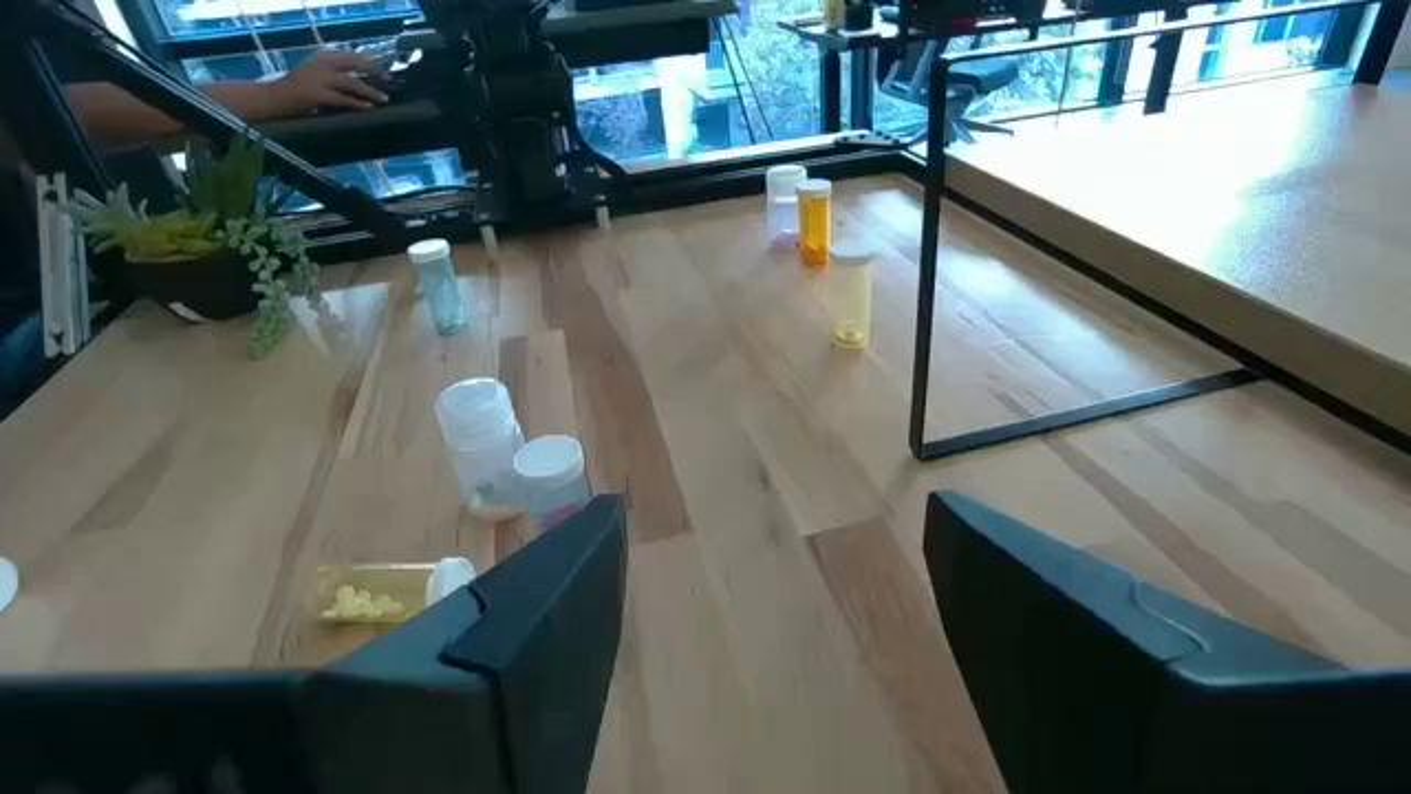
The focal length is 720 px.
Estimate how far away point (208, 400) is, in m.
0.456
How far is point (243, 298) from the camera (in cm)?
55.7
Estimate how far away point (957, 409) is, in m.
0.381
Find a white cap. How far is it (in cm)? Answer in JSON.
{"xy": [552, 455], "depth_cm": 27.3}
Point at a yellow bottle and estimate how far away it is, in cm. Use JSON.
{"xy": [816, 188], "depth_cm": 53.2}
